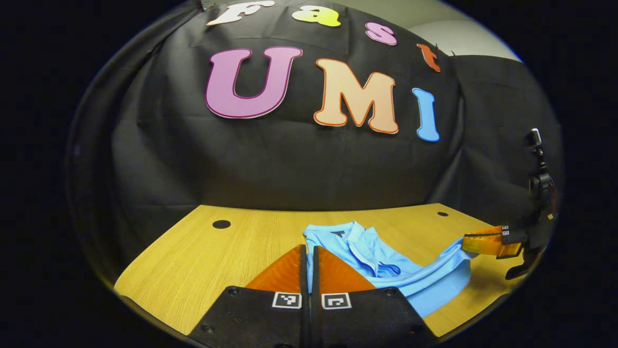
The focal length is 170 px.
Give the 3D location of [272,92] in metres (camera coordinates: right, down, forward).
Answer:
(-0.110, -0.283, 0.454)

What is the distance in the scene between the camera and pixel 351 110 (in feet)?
1.692

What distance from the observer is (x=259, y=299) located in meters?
0.060

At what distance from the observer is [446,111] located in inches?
22.86

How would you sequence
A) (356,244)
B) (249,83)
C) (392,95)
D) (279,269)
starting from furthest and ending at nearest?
(392,95) > (249,83) > (356,244) > (279,269)

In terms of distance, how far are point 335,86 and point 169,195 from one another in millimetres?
720

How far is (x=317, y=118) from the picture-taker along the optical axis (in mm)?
502

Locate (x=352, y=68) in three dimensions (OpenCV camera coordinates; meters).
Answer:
(0.155, -0.439, 0.488)

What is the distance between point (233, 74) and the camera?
0.415 metres

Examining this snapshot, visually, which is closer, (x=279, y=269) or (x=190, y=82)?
(x=279, y=269)

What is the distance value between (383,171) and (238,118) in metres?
0.539

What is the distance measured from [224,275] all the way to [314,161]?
43.1 cm

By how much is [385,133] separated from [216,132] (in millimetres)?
572

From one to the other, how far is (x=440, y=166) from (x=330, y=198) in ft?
1.899

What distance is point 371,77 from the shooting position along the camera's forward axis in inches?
19.89

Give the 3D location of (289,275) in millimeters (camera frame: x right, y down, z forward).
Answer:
(-13, 77, 94)

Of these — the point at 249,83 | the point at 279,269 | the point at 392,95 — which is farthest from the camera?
the point at 392,95

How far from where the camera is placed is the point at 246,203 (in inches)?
20.73

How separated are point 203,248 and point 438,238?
0.624 metres

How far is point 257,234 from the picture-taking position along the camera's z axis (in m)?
0.385

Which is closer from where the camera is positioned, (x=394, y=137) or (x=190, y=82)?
(x=190, y=82)

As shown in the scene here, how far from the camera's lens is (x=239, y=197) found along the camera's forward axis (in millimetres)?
517

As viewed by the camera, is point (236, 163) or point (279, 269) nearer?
point (279, 269)
